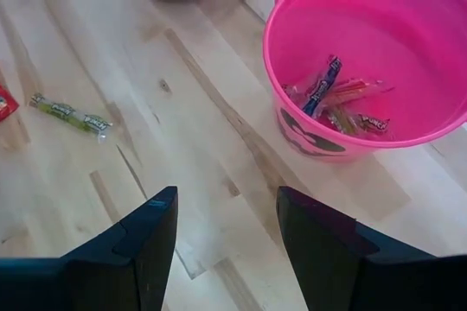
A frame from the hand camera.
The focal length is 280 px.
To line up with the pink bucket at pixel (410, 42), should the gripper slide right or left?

right

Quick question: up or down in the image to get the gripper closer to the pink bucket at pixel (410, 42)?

up

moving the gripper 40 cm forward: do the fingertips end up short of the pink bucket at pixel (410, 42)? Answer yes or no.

no

